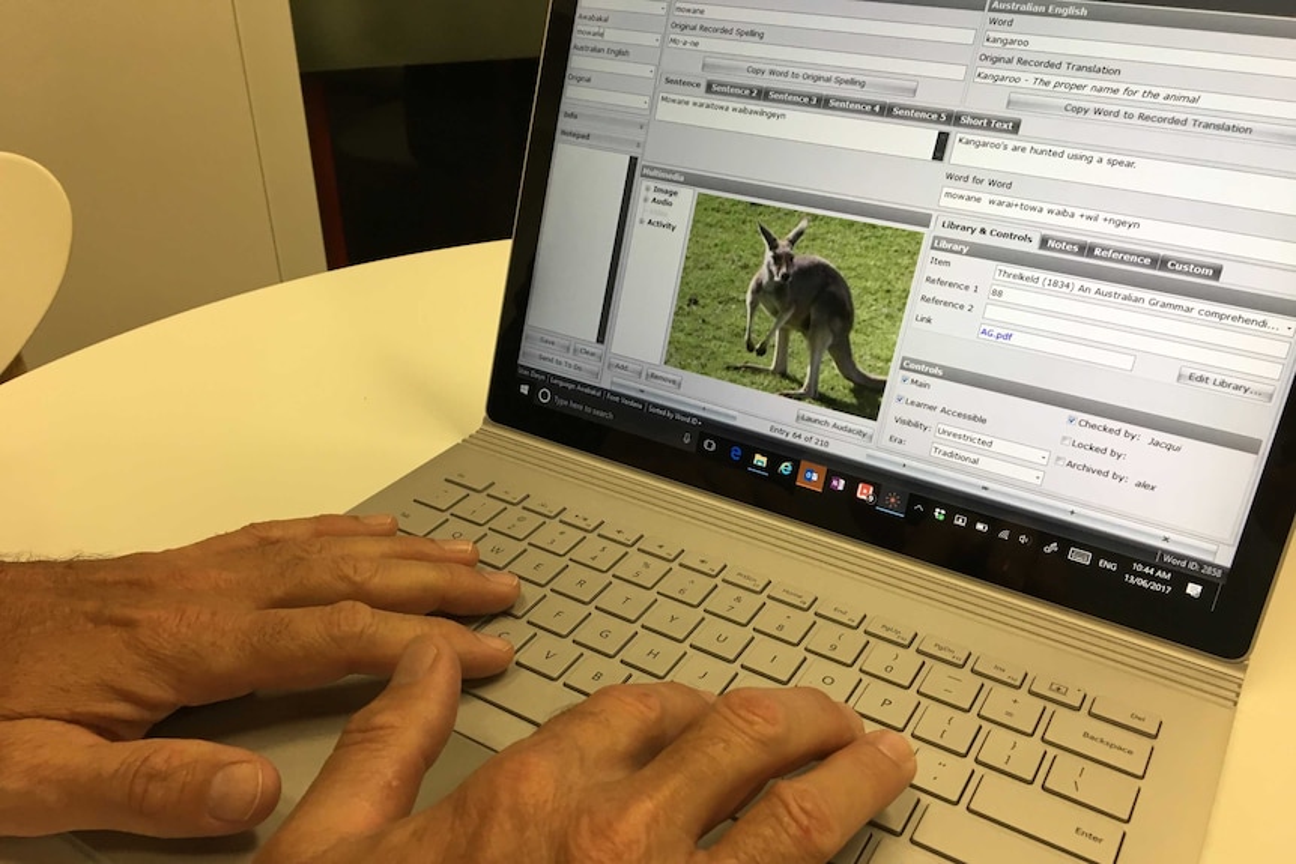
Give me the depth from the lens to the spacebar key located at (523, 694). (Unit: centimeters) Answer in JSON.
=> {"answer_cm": 44.2}
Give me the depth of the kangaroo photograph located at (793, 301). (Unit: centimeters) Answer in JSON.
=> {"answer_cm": 50.8}
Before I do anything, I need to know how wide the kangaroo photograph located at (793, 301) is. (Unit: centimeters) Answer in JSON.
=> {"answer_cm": 8.4}
